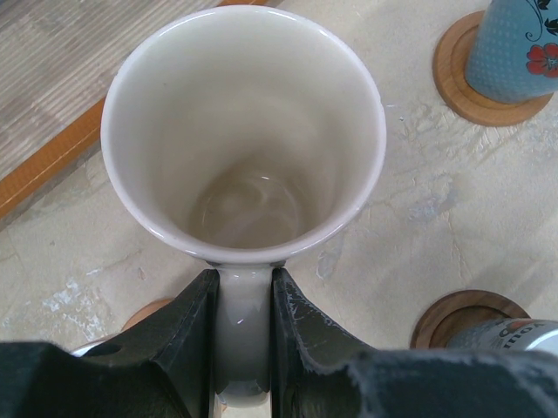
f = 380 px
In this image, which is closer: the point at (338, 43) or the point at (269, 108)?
the point at (338, 43)

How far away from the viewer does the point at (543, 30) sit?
about 19.1 centimetres

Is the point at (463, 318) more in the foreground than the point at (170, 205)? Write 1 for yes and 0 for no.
0

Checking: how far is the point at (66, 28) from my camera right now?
about 29.4 centimetres

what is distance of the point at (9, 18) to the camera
about 29.5 centimetres

